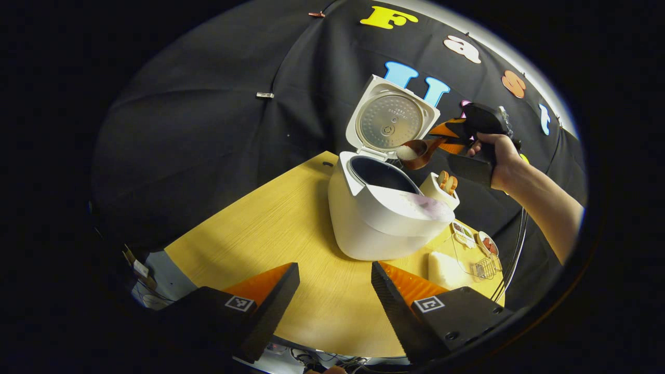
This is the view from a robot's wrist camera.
**Tell me the distance from the viewpoint to the white toaster seen at column 430, row 186.**
51.7 cm

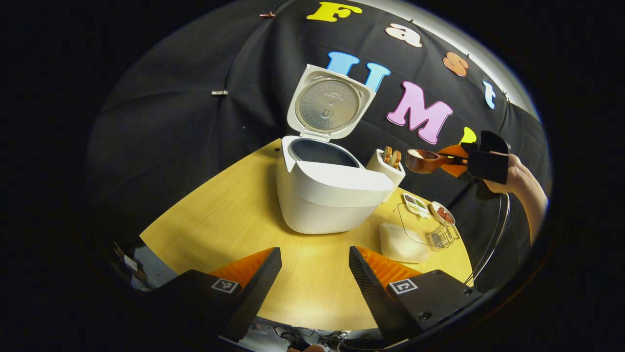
**Tell me the distance from the viewpoint to the dark inner pot seen at column 322, row 152.**
48.0 cm

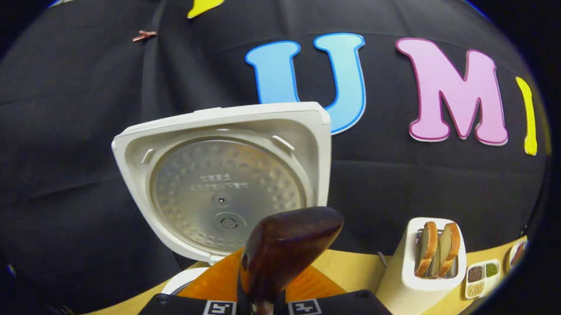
**Tell me the distance from the viewpoint to the wooden spoon seen at column 284, row 245.**
6.3 cm

